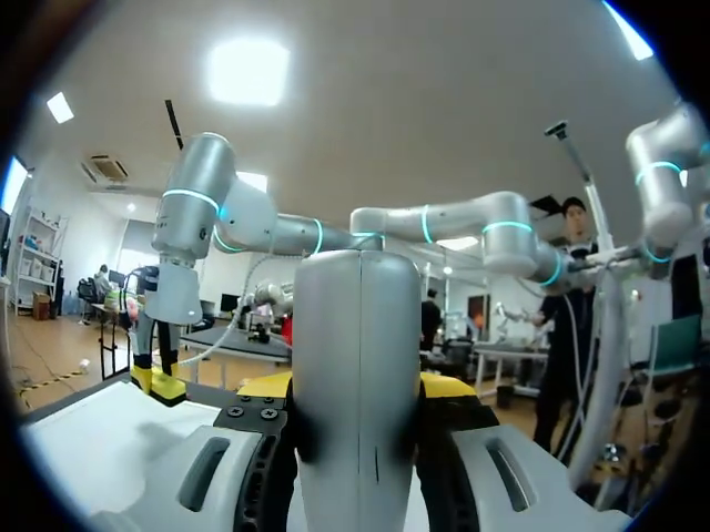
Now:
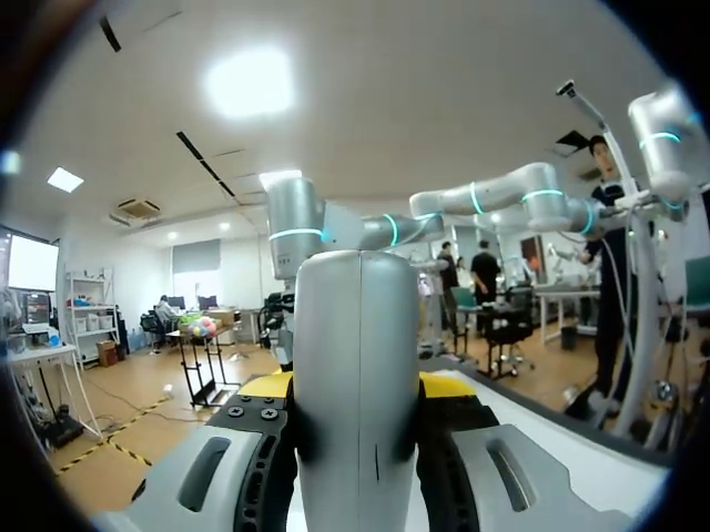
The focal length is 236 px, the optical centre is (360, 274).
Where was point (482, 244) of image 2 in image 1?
[429, 293]
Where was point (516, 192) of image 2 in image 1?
[477, 221]
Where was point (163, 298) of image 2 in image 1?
[103, 268]
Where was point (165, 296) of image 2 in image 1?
[106, 267]
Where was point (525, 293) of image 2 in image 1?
[464, 347]
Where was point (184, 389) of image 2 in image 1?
[98, 368]
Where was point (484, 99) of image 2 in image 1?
[466, 147]
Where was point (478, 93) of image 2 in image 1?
[462, 140]
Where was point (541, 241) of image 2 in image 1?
[490, 300]
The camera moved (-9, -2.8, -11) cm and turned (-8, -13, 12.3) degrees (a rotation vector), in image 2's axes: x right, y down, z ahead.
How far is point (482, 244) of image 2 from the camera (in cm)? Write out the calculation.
In image 1: (429, 293)
Lens distortion: too large to triangulate
Depth by eye ≈ 400.9 cm
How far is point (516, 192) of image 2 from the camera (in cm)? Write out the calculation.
In image 1: (477, 221)
Lens distortion: too large to triangulate
Depth by eye ≈ 50.2 cm
